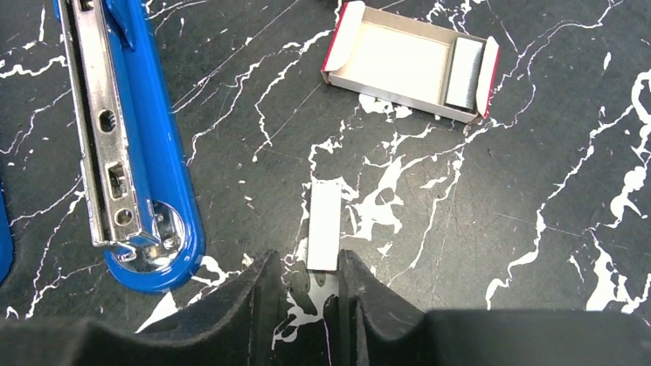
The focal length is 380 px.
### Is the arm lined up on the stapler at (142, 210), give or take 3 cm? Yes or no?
no

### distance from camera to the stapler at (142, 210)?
12.8 cm

